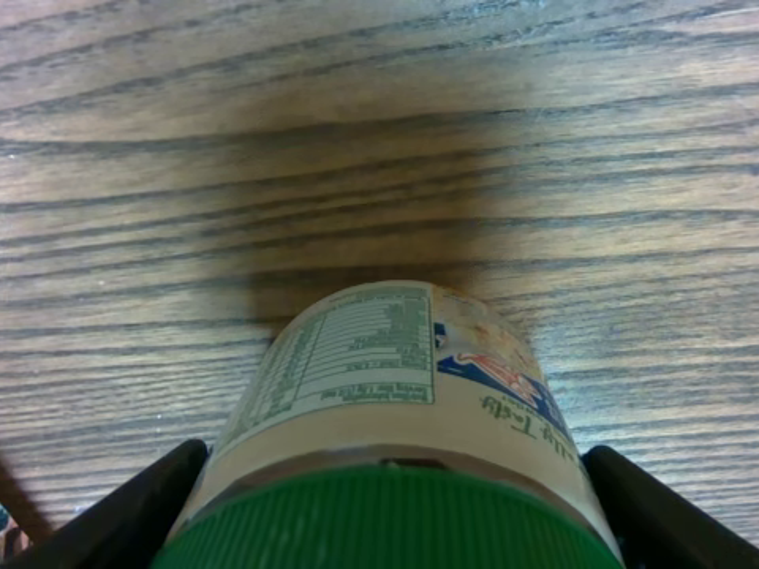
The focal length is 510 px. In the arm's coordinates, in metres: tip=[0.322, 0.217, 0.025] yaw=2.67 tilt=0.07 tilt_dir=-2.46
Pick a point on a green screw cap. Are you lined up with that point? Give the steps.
Green screw cap: pixel (392, 522)
Where the gripper would land: (409, 380)
Offset right in the image ≈ -0.003 m
Offset up in the image ≈ 0.021 m (as if seen from straight overhead; perspective puts the point's pixel below the landing spot)
Image right, in the arm's axes = (cos(yaw), sin(yaw)) = (cos(2.67), sin(2.67)) = (-0.891, 0.454)
Image up, in the arm's axes = (-sin(yaw), cos(yaw)) = (-0.454, -0.891)
Move = offset right × image right + offset up × image up = -0.003 × (-0.891, 0.454) + 0.021 × (-0.454, -0.891) = (-0.007, -0.020) m
New position = tip + move = (0.322, 0.217) + (-0.007, -0.020) = (0.315, 0.197) m
Length of the move = √((-0.007)² + (-0.020)²) = 0.021 m
Lined up (within 0.02 m)? 0.021 ≥ 0.02, so no
